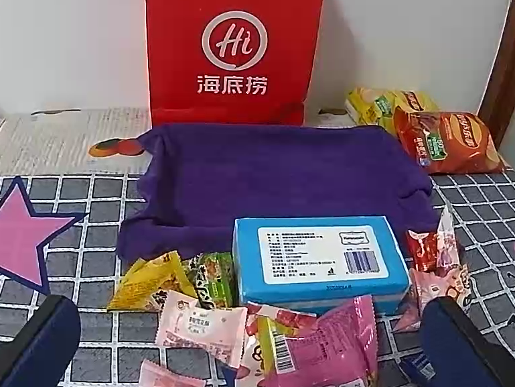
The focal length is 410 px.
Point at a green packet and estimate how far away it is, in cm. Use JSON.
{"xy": [211, 273], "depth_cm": 34.9}
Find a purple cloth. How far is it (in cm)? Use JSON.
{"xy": [208, 177], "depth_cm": 52.3}
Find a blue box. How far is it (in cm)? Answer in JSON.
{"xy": [305, 265], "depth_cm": 35.3}
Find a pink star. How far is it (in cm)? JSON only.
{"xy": [7, 241], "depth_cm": 40.6}
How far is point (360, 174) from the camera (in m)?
0.553
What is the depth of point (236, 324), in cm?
32.5
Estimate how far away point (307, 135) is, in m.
0.581
